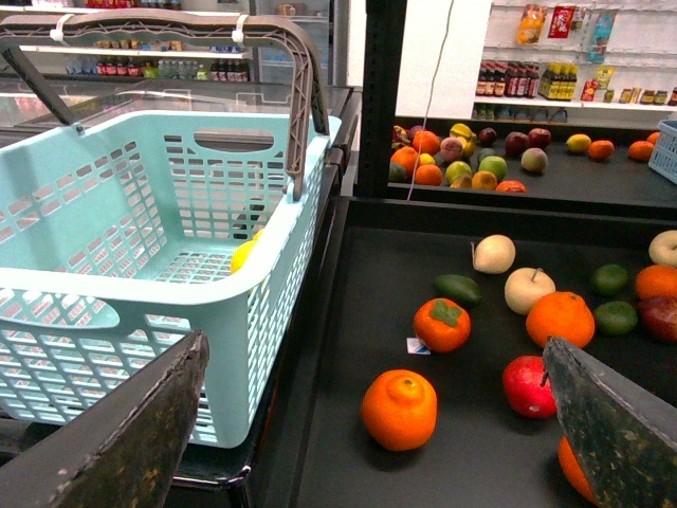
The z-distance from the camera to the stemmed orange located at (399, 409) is 48 cm.
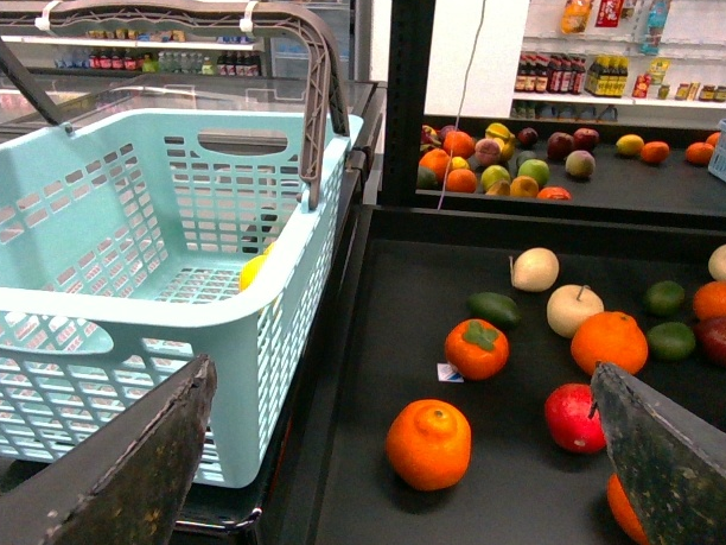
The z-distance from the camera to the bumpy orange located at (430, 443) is 48 cm.
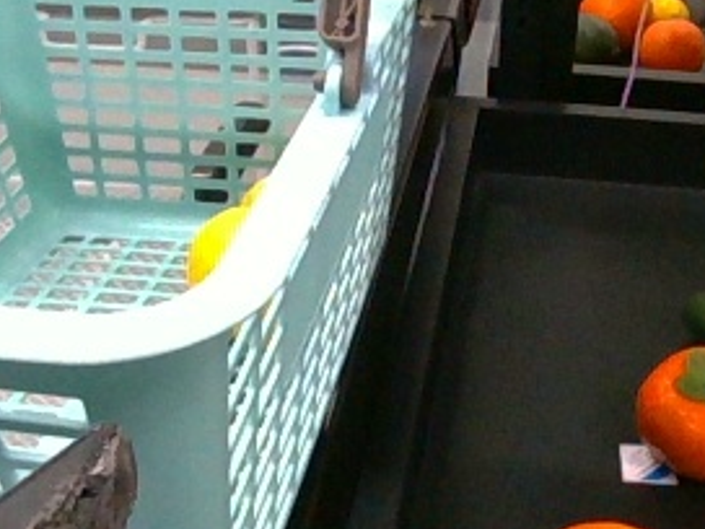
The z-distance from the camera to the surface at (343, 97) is 30 cm.
